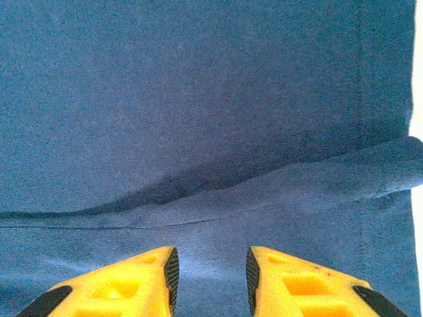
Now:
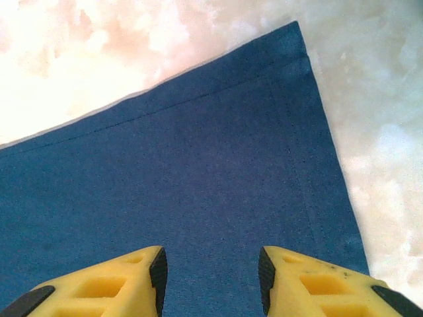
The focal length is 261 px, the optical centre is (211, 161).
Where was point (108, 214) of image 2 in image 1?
[110, 48]
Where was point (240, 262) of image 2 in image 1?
[281, 122]
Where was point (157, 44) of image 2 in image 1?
out of view
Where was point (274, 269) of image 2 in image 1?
on the gripper
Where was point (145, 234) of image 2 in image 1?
[160, 80]
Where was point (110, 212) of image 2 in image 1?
[113, 45]
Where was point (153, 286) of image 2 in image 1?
on the gripper
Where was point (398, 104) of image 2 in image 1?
out of view
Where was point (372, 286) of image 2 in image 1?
on the gripper
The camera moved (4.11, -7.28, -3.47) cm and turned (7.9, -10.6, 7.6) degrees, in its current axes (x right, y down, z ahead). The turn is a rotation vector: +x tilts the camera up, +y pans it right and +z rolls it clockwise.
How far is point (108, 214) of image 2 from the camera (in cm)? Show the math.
In image 1: (110, 48)
Lens distortion: small
Without the rotation = (110, 48) rotated by (-7.9, 10.6, -7.6) degrees = (155, 103)
Disparity in y = 103 − 214 = -111 px
Pixels from centre = 103 − 161 = -58 px
Depth = (focal length × move down − pixels from centre × move ahead) ÷ disparity = (261 × (-7.28) − (-58) × (-3.47)) ÷ (-111) = (-1900.08 − 201.26) ÷ (-111) = -2101.34 ÷ (-111) = 18.9 cm
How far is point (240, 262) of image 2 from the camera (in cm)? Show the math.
In image 1: (281, 122)
Lens distortion: small
Without the rotation = (281, 122) rotated by (-7.9, 10.6, -7.6) degrees = (331, 144)
Disparity in y = 144 − 262 = -118 px
Pixels from centre = 144 − 161 = -17 px
Depth = (focal length × move down − pixels from centre × move ahead) ÷ disparity = (261 × (-7.28) − (-17) × (-3.47)) ÷ (-118) = (-1900.08 − 58.99) ÷ (-118) = -1959.07 ÷ (-118) = 16.6 cm
